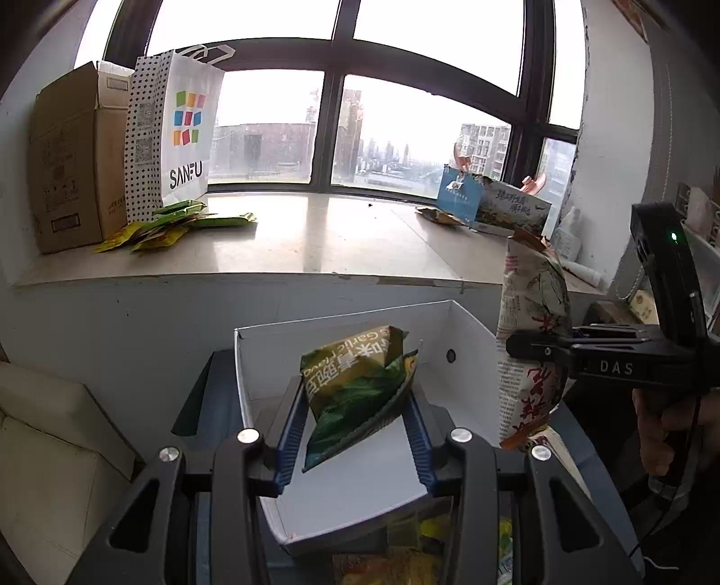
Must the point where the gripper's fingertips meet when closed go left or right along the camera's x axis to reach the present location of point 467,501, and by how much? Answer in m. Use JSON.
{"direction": "right", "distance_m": 0.027}

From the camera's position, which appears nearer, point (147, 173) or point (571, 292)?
point (147, 173)

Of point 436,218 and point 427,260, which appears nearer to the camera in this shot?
point 427,260

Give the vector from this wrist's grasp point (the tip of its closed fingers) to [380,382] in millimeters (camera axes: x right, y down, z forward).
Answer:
(9, -9, -34)

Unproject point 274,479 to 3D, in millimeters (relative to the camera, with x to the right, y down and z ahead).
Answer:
(-23, 47, 65)

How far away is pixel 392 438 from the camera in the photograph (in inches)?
12.22

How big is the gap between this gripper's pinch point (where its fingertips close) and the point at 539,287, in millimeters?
137

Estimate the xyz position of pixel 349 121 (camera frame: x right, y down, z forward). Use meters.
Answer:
(-0.017, -0.586, 0.707)

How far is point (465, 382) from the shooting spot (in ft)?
1.180

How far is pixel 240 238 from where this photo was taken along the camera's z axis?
0.423 m

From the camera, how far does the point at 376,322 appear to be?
331 millimetres

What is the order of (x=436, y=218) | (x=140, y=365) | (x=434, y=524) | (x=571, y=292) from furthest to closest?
(x=436, y=218), (x=571, y=292), (x=140, y=365), (x=434, y=524)

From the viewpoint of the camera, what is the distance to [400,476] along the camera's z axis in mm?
268

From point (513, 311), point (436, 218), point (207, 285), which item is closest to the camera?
point (513, 311)

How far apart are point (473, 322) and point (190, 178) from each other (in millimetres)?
725

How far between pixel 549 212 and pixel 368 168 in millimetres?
619

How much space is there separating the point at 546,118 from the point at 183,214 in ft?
3.882

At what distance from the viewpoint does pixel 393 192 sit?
860 mm

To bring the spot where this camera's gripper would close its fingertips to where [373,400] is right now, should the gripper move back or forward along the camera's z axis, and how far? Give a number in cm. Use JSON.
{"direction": "back", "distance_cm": 3.7}

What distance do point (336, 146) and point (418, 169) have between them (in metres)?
0.291

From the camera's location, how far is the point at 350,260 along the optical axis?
406mm

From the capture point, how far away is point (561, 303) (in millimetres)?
154

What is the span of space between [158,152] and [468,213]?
2.578 feet

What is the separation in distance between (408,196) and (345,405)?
2.970 feet

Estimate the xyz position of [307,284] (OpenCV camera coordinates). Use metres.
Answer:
(-0.063, -0.036, 0.361)

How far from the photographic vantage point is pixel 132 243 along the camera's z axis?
0.370m
